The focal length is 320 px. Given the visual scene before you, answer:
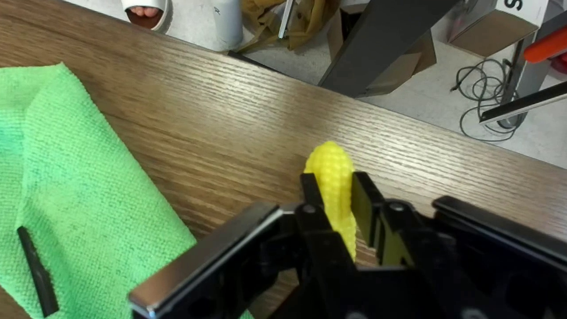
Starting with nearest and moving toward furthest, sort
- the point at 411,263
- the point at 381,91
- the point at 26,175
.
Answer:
1. the point at 411,263
2. the point at 26,175
3. the point at 381,91

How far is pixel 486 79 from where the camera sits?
116.7 centimetres

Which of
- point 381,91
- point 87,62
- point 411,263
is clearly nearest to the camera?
point 411,263

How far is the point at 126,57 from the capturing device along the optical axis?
0.23 metres

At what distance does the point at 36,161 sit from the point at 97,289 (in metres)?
0.09

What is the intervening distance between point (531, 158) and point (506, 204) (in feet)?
0.13

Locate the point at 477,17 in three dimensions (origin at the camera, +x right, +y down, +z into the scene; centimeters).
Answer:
(59.7, -44.2, 100.5)

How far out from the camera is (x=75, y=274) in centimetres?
19.4

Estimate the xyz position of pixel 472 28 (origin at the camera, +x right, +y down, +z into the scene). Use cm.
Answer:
(59.9, -42.0, 103.2)

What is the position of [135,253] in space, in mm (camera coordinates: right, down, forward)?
(-90, 56, 197)

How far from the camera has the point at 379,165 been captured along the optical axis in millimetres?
233

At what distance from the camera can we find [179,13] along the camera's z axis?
43.11 inches

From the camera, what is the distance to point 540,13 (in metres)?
0.93

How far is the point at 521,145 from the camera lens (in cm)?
113.8

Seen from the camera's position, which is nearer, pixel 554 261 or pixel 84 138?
pixel 554 261

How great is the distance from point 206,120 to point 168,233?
8.0cm

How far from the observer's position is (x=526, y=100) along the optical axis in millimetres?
352

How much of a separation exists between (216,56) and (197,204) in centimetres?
10.6

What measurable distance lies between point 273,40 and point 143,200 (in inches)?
39.44

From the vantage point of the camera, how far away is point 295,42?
1.08 metres

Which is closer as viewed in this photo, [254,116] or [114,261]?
[114,261]

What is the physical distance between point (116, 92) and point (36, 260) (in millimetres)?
114
